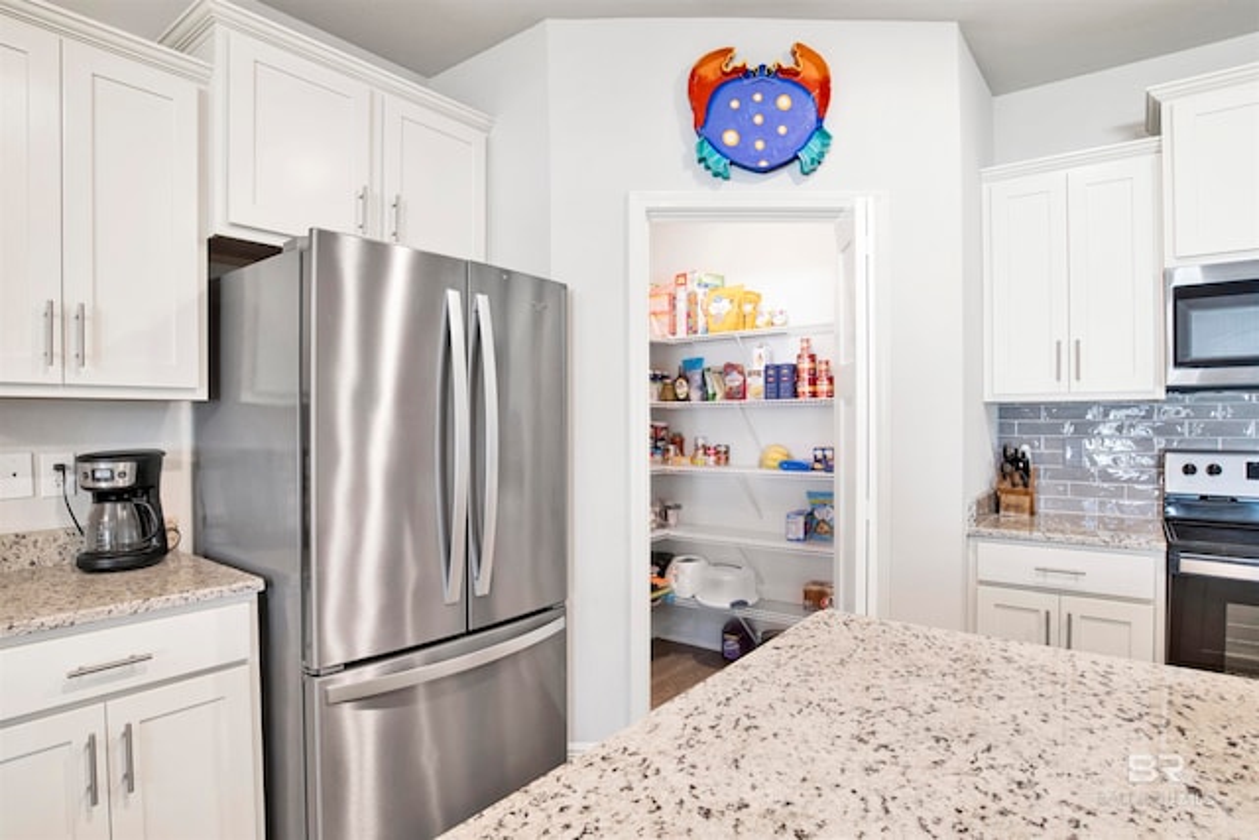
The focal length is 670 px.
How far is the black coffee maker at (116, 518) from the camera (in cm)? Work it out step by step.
Opposite edges: (121, 449), (121, 570)
True span ≈ 32.0 cm
Span in the image = 570 - 449 = 121 px
Depth = focal length * true span / span in the image = 670 * 32.0 / 121 = 177.2 cm
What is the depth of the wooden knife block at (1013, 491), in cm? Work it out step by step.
Opposite edges: (1015, 470), (1015, 516)
True span ≈ 18.4 cm
Span in the image = 516 - 470 = 46 px
Depth = focal length * true span / span in the image = 670 * 18.4 / 46 = 268.0 cm
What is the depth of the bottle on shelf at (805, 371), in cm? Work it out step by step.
Opposite edges: (806, 337), (807, 398)
True span ≈ 29.7 cm
Span in the image = sqrt((807 - 806)^2 + (398 - 337)^2) = 61 px
Depth = focal length * true span / span in the image = 670 * 29.7 / 61 = 326.2 cm
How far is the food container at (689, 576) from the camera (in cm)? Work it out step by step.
Opposite edges: (686, 554), (686, 598)
True span ≈ 23.0 cm
Span in the image = 598 - 554 = 44 px
Depth = focal length * true span / span in the image = 670 * 23.0 / 44 = 350.2 cm
